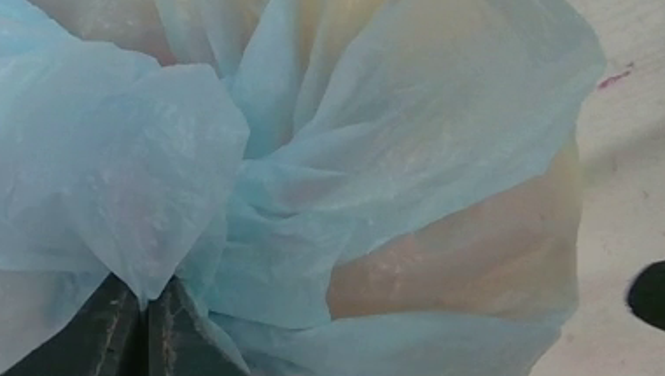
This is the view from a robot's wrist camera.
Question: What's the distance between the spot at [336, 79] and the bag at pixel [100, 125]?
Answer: approx 2.6 in

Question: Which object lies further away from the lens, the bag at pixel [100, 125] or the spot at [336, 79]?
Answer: It's the spot at [336, 79].

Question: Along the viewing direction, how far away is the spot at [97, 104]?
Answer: Around 5.8 in.

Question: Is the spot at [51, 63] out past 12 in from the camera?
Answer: no

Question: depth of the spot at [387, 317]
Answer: 7.1 in, roughly.

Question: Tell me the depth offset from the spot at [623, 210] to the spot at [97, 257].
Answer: Roughly -6.8 in.

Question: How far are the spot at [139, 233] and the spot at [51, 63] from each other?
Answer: I get 1.7 in.

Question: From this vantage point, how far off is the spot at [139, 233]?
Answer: It's 5.4 in away.

